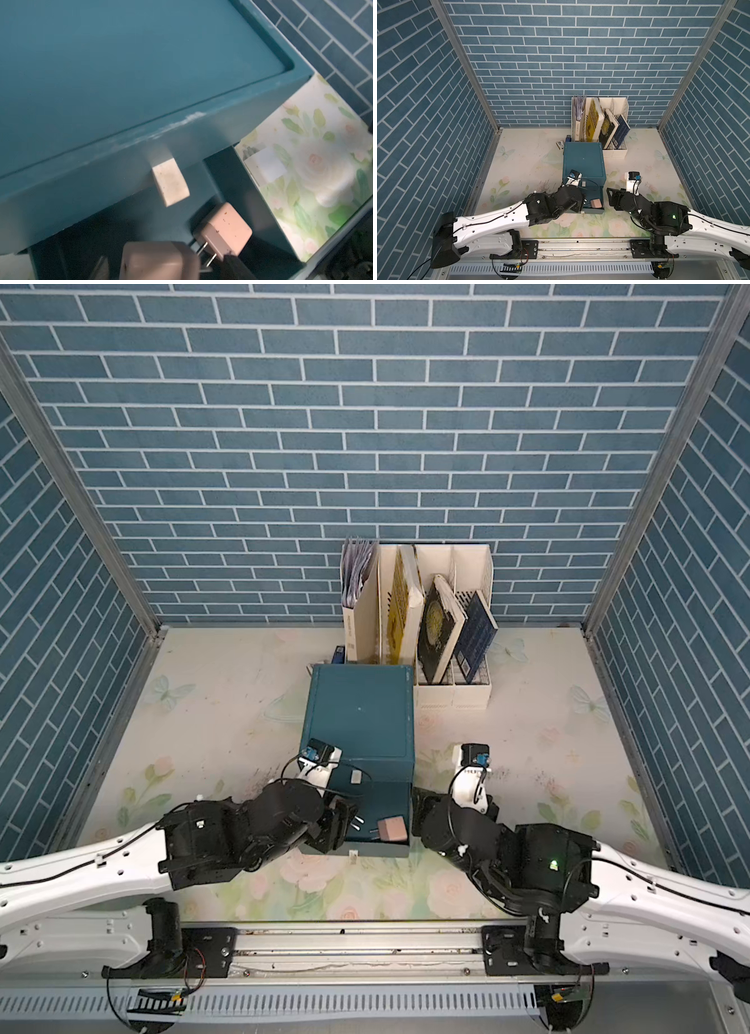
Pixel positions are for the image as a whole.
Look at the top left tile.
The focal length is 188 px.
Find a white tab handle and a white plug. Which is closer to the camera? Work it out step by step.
White tab handle: at (170, 181), depth ≈ 10.7 cm
White plug: at (270, 163), depth ≈ 32.0 cm
Comparison: 10.7 < 32.0
Answer: white tab handle
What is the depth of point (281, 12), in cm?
55.8
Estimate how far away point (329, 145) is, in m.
0.408
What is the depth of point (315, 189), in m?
0.354
